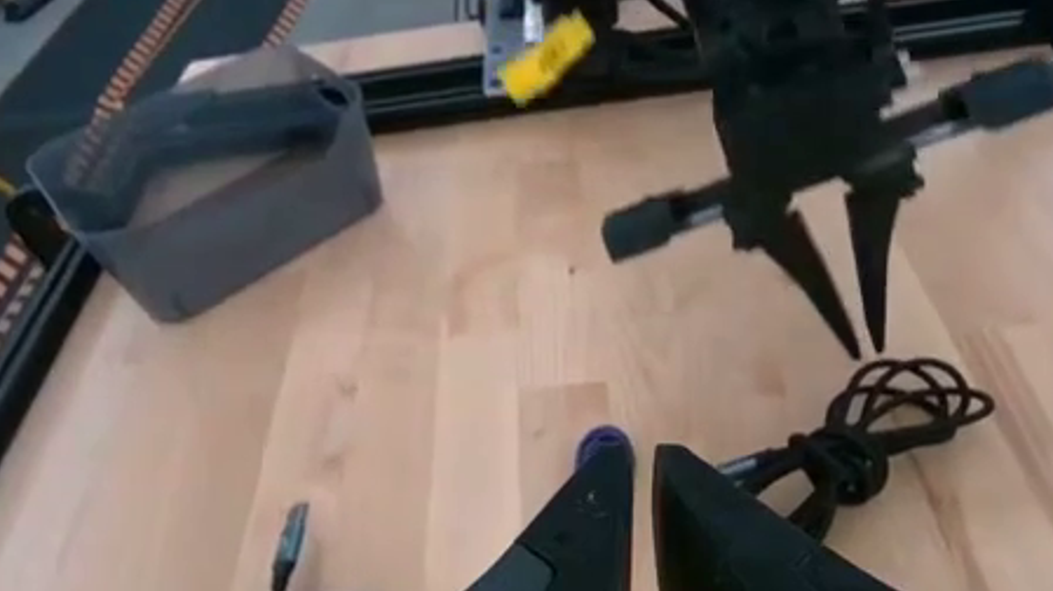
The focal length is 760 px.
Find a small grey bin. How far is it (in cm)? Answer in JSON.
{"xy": [179, 226], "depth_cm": 45.2}
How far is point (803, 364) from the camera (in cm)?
40.6
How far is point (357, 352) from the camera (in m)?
0.455
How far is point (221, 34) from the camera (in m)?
2.710
